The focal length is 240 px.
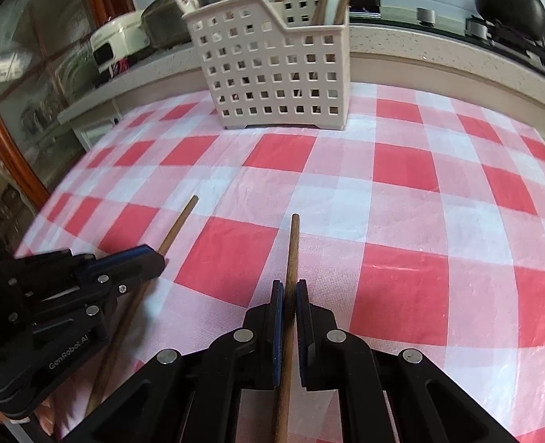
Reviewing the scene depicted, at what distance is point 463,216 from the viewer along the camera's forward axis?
0.445 feet

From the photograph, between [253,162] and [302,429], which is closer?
[302,429]

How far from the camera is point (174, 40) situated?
19.75 inches

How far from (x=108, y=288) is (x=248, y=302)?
7.9 cm

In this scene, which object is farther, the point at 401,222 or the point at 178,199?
the point at 178,199

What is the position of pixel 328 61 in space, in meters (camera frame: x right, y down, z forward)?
(0.046, -0.140, 0.176)

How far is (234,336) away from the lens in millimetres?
77

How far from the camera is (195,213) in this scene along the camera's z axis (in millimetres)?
186

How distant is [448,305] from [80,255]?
9.28 inches

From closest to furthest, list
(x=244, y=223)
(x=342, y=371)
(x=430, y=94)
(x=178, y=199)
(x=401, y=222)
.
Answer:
1. (x=342, y=371)
2. (x=401, y=222)
3. (x=244, y=223)
4. (x=178, y=199)
5. (x=430, y=94)

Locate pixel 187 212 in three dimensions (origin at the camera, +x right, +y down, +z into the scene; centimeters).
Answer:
(-6.8, -0.8, 18.8)

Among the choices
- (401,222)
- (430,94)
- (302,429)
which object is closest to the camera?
(302,429)

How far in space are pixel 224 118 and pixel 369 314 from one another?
0.796 feet

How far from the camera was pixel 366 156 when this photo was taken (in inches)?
7.60

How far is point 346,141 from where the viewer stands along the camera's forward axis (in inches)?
8.36

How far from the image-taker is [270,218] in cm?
16.8

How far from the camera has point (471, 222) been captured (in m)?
0.131

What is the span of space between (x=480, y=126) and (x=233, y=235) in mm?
316

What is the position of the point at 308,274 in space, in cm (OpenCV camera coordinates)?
(2.0, 3.0, 13.5)

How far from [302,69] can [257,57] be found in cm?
4.3

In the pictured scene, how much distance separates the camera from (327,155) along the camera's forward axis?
0.663 ft

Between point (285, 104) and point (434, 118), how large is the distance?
178 millimetres

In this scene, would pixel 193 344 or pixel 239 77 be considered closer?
pixel 193 344
